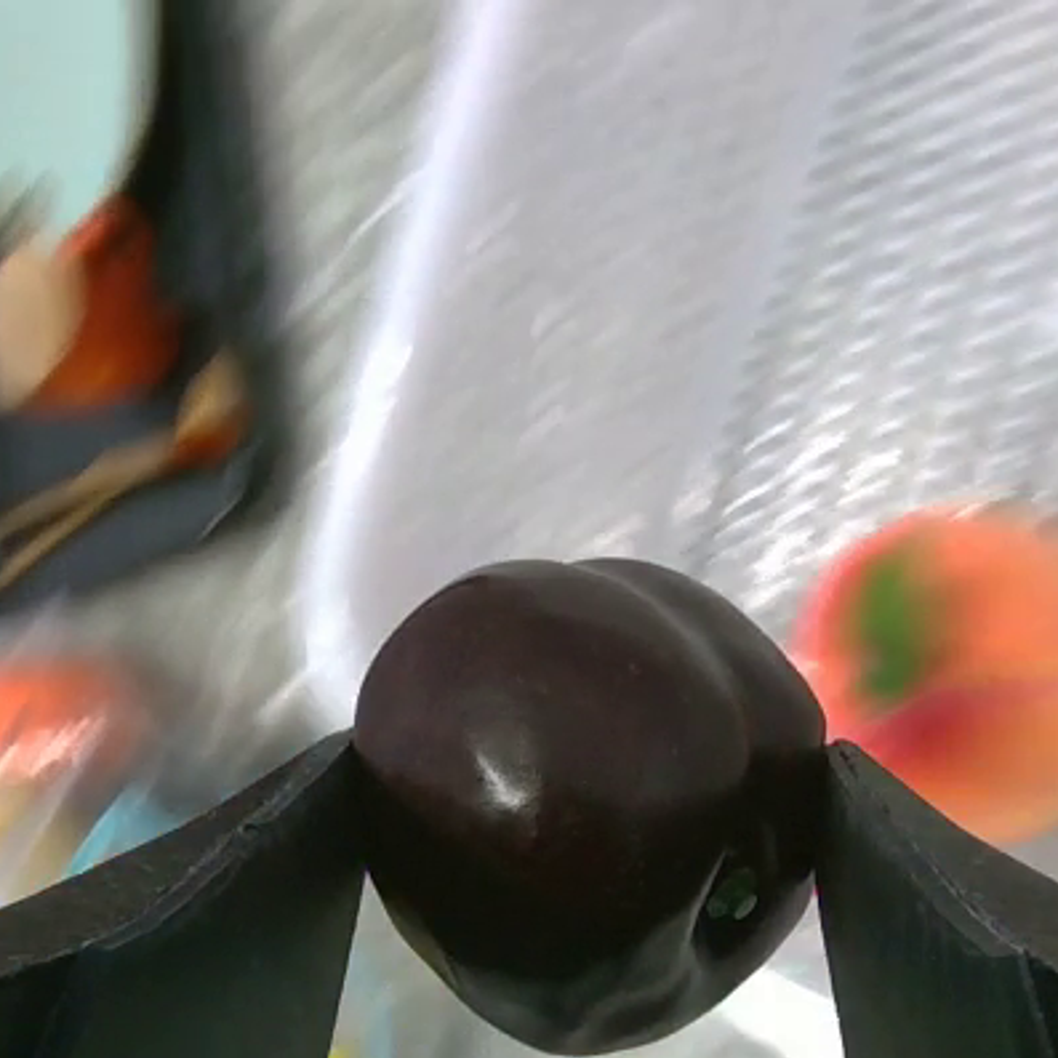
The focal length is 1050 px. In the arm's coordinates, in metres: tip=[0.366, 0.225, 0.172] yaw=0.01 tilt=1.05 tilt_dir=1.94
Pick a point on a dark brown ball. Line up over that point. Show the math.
Dark brown ball: pixel (584, 760)
Going straight down, the gripper lands at: (588, 763)
Offset right in the image ≈ 0.016 m
Offset up in the image ≈ 0.002 m
Image right, in the arm's axes = (cos(yaw), sin(yaw)) = (cos(0.01), sin(0.01)) = (1.000, 0.010)
Image up, in the arm's axes = (-sin(yaw), cos(yaw)) = (-0.010, 1.000)
Move = offset right × image right + offset up × image up = 0.016 × (1.000, 0.010) + 0.002 × (-0.010, 1.000) = (0.016, 0.002) m
Target = tip + move = (0.366, 0.225) + (0.016, 0.002) = (0.382, 0.227) m
Length of the move = √(0.016² + 0.002²) = 0.016 m
Lined up before moving (within 0.02 m)? 0.016 < 0.02, so yes
